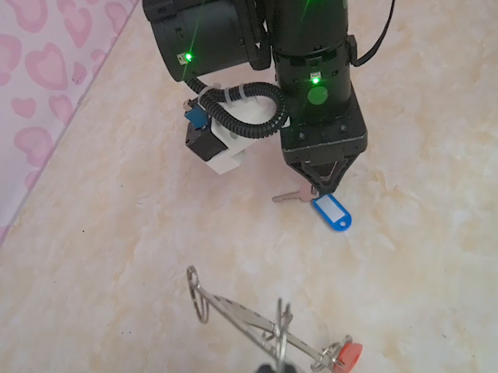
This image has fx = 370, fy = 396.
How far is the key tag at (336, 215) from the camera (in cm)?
35.2
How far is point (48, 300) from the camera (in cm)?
43.3
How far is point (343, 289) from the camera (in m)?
0.325
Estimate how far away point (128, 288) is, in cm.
40.4
